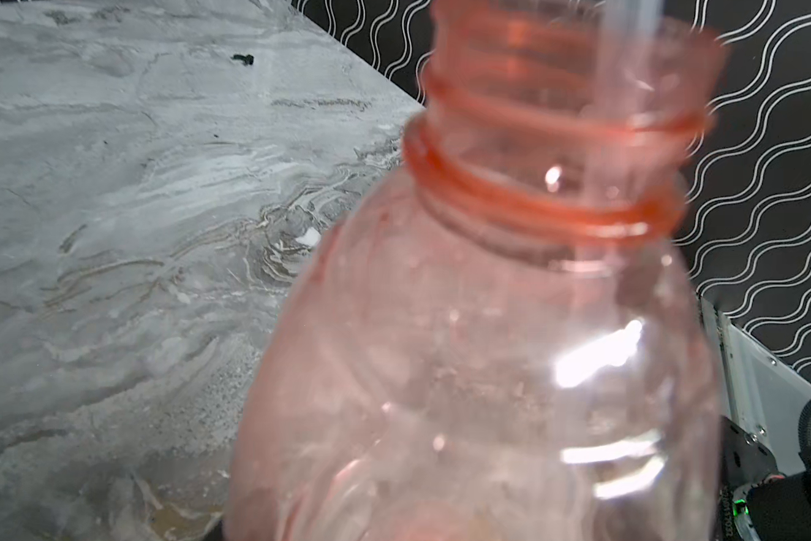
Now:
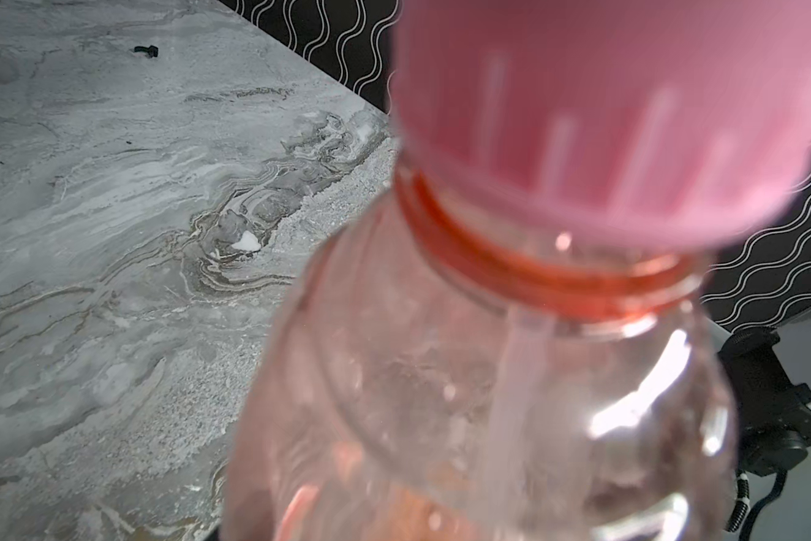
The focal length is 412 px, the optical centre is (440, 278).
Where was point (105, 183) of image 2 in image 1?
[190, 169]
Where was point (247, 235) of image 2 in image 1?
[311, 231]
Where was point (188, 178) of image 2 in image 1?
[264, 172]
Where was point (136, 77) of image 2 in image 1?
[231, 81]
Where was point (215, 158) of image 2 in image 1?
[291, 157]
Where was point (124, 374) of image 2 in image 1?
[177, 347]
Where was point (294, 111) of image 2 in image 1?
[370, 122]
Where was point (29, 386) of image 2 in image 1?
[90, 345]
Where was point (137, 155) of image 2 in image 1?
[221, 148]
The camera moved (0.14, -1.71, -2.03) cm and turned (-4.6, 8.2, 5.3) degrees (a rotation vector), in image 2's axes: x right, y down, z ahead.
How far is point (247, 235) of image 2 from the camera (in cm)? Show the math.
Same point in image 1: (311, 231)
Lens distortion: small
Corrected for the turn = (311, 231) rotated by (4.6, -8.2, -5.3) degrees = (235, 209)
Parallax in y = 209 − 235 = -26 px
Pixels from centre = 209 − 278 = -69 px
Depth = (focal length × move down − pixels from centre × move ahead) / parallax = (412 × (-1.71) − (-69) × (-2.03)) / (-26) = (-704.52 − 140.07) / (-26) = -844.59 / (-26) = 32.5 cm
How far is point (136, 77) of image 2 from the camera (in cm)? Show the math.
Same point in image 1: (231, 81)
Lens distortion: small, but non-square pixels can throw off triangulation
Estimated depth ≈ 36.6 cm
